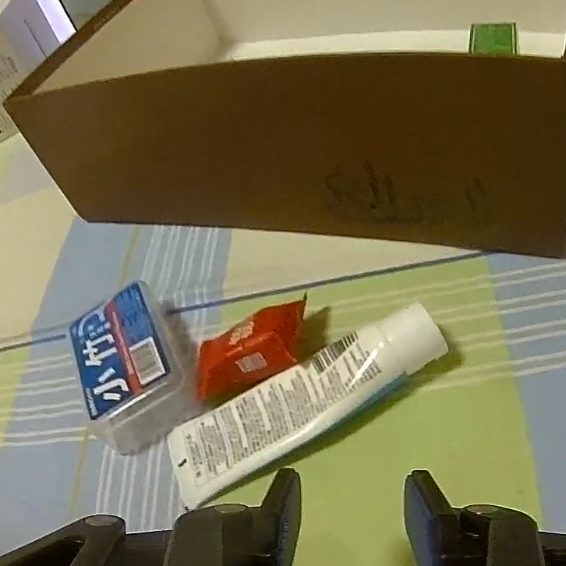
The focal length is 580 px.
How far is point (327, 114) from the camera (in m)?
0.253
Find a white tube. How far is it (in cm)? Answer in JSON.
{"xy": [304, 401], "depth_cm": 25.9}
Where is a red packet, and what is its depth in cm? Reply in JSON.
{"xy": [251, 351], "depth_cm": 26.7}
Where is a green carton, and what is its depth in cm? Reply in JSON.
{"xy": [494, 38], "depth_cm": 31.3}
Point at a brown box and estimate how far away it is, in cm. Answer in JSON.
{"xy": [320, 140], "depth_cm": 26.9}
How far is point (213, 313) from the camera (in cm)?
32.2
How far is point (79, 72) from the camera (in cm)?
36.4
